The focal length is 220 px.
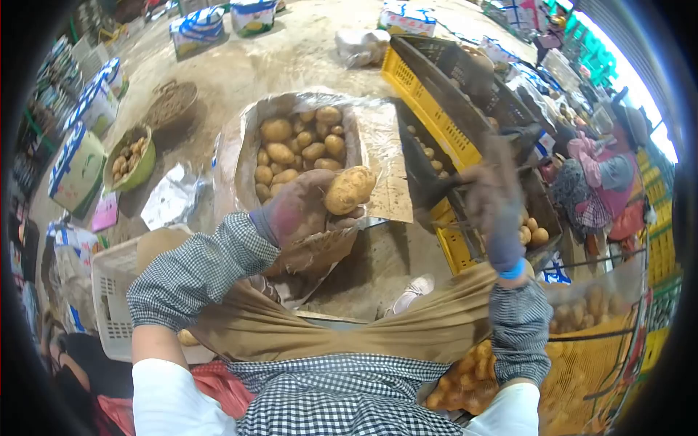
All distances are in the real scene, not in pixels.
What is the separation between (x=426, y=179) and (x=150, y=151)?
4.143 feet

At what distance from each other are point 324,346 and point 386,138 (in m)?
0.614

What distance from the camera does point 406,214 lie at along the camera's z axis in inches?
23.45

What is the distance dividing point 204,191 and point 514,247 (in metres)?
0.997

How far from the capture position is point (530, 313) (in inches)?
8.38

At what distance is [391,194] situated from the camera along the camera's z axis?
2.008 ft

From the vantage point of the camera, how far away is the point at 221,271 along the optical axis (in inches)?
9.82

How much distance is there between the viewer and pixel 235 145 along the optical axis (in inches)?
23.18

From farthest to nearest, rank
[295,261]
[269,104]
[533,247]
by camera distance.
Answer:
[533,247] > [269,104] > [295,261]

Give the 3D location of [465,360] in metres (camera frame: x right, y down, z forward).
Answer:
(0.386, 0.493, 0.545)

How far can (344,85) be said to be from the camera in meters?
1.109

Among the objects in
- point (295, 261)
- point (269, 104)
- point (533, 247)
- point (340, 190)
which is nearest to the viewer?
point (340, 190)

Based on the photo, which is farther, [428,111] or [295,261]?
[428,111]

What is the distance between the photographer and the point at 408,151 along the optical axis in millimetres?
762

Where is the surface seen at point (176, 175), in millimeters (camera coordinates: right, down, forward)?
(-737, -155, 740)

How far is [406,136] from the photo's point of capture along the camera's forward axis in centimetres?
76.5

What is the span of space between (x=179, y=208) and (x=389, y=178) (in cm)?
84.7

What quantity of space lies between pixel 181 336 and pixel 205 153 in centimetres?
81.2

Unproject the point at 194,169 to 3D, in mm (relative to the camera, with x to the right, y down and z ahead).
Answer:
(-694, -191, 817)

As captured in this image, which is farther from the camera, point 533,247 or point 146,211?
point 533,247

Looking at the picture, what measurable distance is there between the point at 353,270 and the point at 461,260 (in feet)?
1.357

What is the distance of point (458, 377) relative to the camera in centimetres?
51.3
